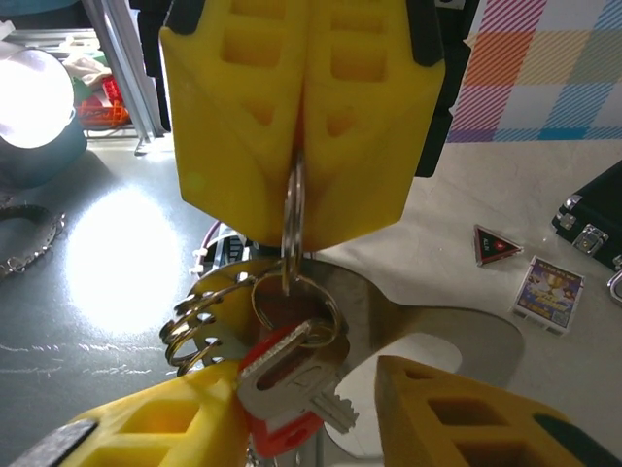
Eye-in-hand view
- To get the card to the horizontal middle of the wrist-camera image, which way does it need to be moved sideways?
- left
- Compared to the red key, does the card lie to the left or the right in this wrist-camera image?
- right
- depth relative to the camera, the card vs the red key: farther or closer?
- farther
